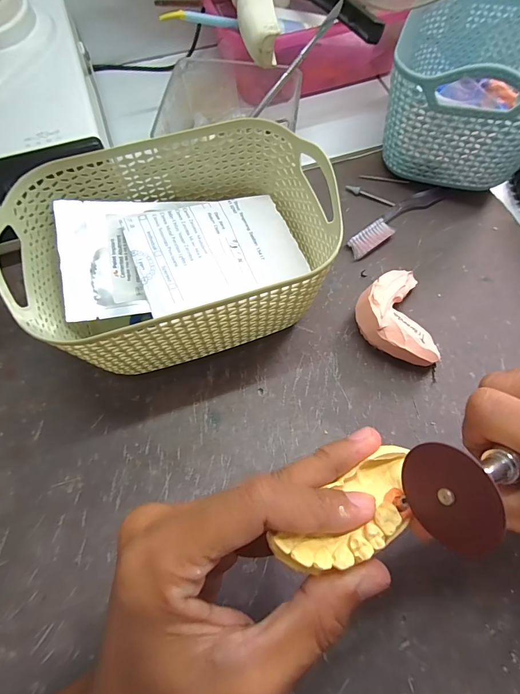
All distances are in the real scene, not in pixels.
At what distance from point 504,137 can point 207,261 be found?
0.706 feet

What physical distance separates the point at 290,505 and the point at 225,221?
18.3 centimetres

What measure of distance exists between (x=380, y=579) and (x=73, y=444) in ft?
0.61

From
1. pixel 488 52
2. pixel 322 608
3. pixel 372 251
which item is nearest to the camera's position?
pixel 322 608

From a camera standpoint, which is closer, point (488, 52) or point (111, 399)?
point (111, 399)

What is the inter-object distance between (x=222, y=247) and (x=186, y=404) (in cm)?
10.5

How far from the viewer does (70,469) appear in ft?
0.73

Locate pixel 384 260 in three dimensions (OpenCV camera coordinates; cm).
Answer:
(9.7, -6.8, 27.5)

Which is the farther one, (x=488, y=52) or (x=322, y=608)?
(x=488, y=52)

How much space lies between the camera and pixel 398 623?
0.20 metres

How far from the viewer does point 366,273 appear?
0.27 metres

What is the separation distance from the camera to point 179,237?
0.734 feet

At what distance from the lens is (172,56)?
366 mm

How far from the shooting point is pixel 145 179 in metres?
0.23

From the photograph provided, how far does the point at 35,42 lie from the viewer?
264 mm

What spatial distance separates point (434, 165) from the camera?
0.877 ft

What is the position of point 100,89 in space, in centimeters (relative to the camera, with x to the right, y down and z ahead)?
(-15.7, -25.4, 34.7)

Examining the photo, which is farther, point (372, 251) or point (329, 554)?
point (372, 251)

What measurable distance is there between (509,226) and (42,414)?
1.229ft

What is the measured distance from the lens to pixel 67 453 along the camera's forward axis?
22.5 cm

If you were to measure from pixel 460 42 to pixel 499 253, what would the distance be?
0.21 meters

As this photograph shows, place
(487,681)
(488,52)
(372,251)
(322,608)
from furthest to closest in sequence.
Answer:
(488,52), (372,251), (487,681), (322,608)

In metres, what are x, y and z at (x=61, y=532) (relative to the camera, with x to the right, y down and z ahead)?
(-0.114, 0.106, 0.211)
